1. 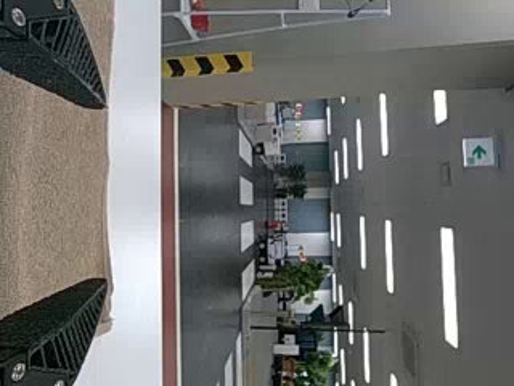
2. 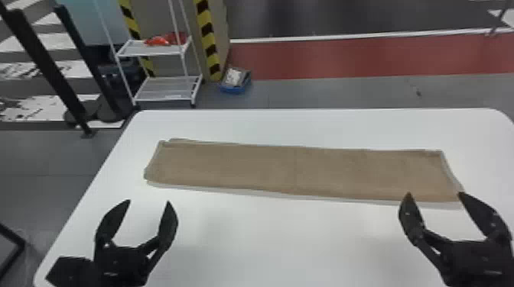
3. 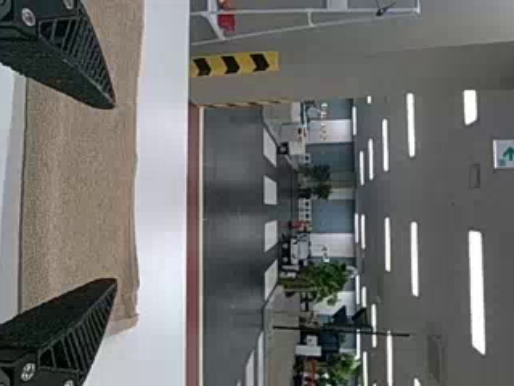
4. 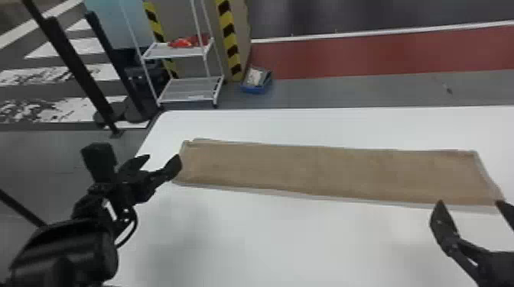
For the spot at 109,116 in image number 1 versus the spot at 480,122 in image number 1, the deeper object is the spot at 480,122 in image number 1.
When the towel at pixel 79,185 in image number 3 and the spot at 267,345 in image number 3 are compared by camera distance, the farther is the spot at 267,345 in image number 3.
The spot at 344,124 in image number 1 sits 8.3 metres from the camera.
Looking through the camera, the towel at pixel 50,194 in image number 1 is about 0.3 metres away.
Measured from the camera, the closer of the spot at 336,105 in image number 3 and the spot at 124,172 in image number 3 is the spot at 124,172 in image number 3.
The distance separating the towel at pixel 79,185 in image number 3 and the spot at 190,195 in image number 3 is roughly 2.7 metres.
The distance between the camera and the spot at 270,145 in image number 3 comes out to 7.6 metres.
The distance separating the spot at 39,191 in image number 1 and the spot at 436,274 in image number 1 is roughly 4.7 metres.
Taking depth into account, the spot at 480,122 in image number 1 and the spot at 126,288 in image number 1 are 3.5 metres apart.
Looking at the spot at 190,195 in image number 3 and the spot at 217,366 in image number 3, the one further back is the spot at 217,366 in image number 3.
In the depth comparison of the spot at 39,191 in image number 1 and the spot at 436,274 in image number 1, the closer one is the spot at 39,191 in image number 1.
